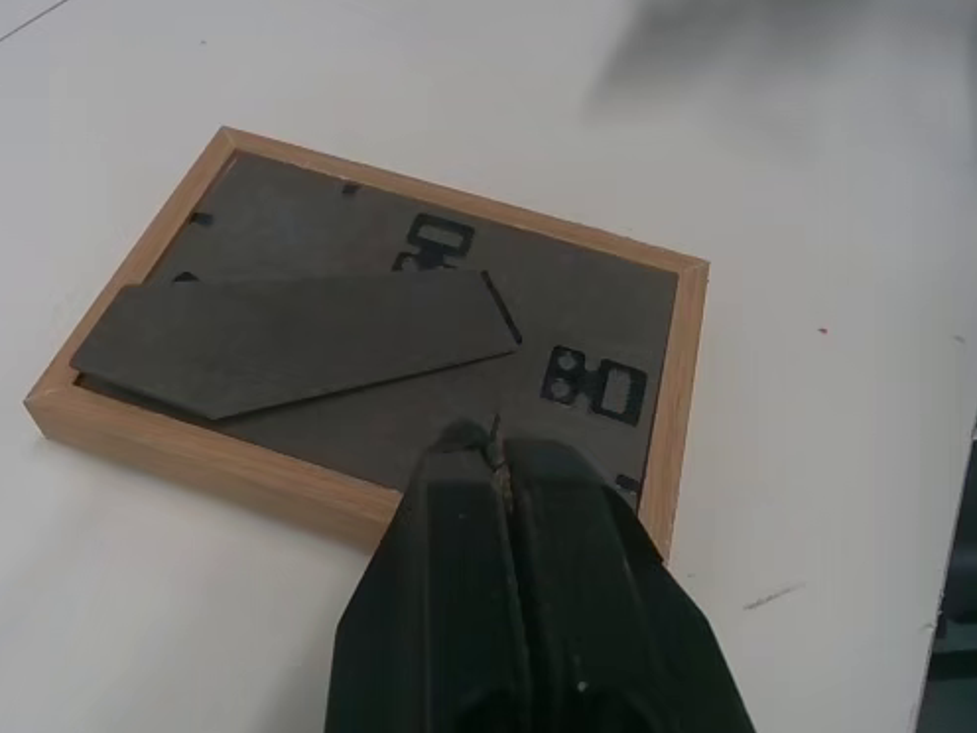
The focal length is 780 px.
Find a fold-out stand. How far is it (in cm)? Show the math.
Location: (292, 337)
Edges: (75, 357), (518, 336)
Apparent span = √((518 - 75)² + (357 - 336)²) = 443 px
Physical span ≈ 9.9 cm
Distance from the camera = focal length × physical span / apparent span = 780 × 9.9 / 443 = 17.4 cm
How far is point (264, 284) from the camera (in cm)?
18.3
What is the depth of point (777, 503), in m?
0.186
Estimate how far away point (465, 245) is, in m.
0.198
